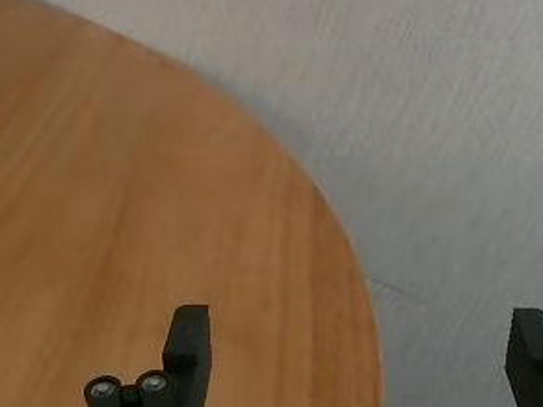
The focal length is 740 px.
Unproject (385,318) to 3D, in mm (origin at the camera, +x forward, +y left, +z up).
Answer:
(645, -100, -99)

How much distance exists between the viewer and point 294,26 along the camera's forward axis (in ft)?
1.789

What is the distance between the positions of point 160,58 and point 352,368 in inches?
12.42

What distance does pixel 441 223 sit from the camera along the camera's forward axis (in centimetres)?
58.6

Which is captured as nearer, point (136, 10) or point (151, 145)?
point (151, 145)

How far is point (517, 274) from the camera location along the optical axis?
0.586 metres

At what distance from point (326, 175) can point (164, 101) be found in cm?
15.0

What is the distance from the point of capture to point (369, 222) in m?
0.605

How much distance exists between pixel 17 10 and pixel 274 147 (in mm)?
236

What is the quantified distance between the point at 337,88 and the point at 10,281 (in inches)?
11.74

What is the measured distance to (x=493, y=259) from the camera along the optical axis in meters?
0.587

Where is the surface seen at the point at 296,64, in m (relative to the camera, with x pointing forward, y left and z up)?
(0.560, -0.020, 0.108)

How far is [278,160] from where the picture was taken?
505 millimetres

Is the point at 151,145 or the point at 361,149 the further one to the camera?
the point at 361,149

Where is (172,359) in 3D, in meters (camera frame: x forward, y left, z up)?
(0.155, 0.020, -0.032)

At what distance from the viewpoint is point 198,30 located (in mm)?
572

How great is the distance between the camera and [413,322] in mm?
638

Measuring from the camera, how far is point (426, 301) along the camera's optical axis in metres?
0.625

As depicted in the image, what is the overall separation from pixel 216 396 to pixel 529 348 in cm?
19.9

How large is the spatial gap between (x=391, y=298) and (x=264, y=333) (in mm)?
286
